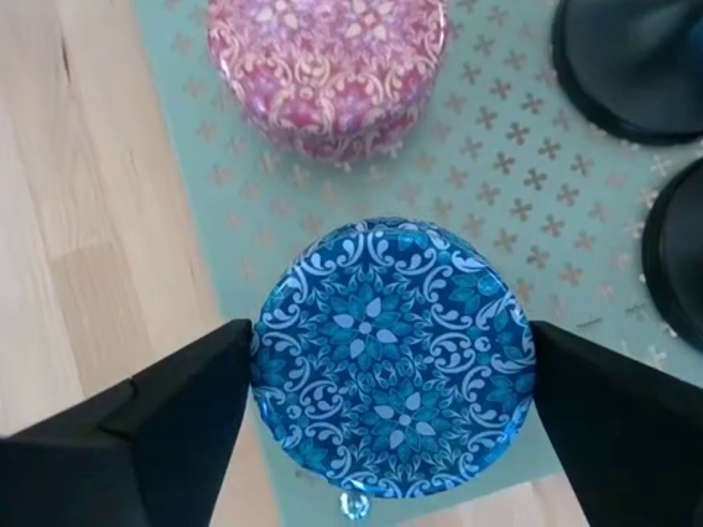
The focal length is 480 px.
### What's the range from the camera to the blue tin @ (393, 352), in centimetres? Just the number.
9.8

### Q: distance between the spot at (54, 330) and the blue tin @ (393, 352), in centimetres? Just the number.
26.3

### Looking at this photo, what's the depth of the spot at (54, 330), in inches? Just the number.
11.1

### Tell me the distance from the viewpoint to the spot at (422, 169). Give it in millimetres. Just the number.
151

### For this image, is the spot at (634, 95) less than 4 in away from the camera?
no

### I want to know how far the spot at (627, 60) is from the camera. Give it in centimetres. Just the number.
14.4

